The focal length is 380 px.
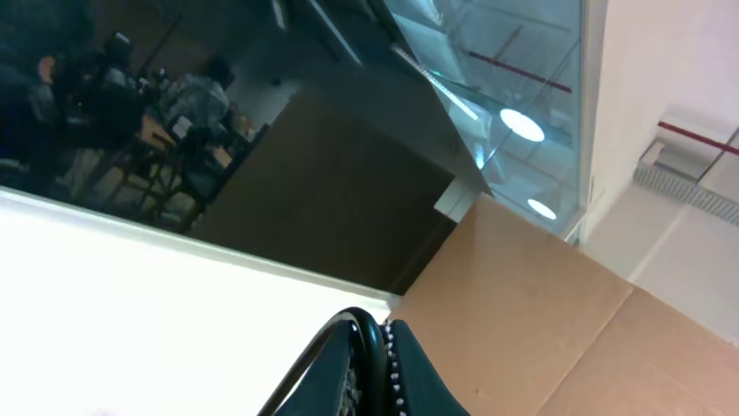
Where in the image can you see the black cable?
(372, 354)

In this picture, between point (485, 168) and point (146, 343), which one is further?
point (485, 168)

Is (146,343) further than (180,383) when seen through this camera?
No

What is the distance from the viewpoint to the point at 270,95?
0.493m

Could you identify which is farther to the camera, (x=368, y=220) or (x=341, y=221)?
(x=368, y=220)

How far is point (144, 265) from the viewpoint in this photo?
1.489ft

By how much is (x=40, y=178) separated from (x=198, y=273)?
8.42 inches

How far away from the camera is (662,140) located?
2608 millimetres

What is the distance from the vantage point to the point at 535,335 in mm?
869

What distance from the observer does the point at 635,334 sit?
79.0 cm

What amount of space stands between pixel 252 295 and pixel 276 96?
0.328 m

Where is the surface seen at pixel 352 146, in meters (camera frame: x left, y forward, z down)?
(0.034, 0.660, -0.109)

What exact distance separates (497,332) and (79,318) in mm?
819

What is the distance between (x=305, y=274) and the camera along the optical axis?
74.2cm

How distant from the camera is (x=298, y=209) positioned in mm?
646

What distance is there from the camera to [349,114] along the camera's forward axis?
614 mm

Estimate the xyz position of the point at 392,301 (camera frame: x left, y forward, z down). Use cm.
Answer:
(-5.5, 105.2, 25.9)

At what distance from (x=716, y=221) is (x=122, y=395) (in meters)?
3.742
